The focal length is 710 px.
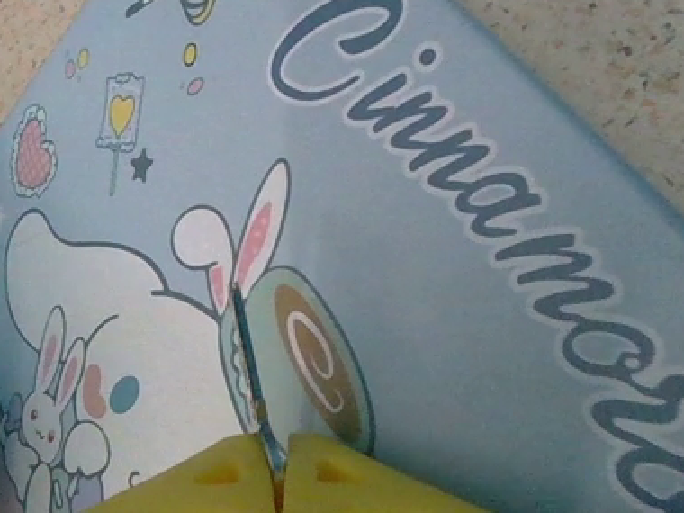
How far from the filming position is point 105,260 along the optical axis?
5.04 inches

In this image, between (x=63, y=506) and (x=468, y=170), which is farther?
(x=63, y=506)

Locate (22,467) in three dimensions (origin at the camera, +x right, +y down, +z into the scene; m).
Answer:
(-0.062, 0.041, 0.133)

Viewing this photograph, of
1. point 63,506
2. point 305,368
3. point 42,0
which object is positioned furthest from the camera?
point 42,0

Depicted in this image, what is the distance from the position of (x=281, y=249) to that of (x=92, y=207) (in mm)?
47

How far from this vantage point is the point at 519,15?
0.168 meters

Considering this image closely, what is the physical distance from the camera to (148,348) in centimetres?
11.9

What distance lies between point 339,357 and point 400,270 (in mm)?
15

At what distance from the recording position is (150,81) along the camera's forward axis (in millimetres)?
127

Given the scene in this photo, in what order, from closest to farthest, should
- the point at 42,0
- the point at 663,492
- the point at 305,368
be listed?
the point at 663,492, the point at 305,368, the point at 42,0

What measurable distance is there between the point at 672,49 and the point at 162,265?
113mm

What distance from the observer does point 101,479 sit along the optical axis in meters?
0.122

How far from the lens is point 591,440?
81mm

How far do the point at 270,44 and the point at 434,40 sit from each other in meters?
0.029

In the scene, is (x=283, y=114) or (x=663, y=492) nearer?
(x=663, y=492)

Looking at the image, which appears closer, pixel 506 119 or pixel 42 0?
pixel 506 119

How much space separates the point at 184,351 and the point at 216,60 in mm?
50

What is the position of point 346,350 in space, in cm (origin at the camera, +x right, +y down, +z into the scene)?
(0.0, 1.3, 9.8)

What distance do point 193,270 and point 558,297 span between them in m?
0.059

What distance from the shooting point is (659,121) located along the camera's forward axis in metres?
0.151

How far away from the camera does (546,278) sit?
86 mm

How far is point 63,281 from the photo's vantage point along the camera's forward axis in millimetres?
134

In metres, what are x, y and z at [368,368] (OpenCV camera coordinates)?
(0.003, 0.015, 0.096)
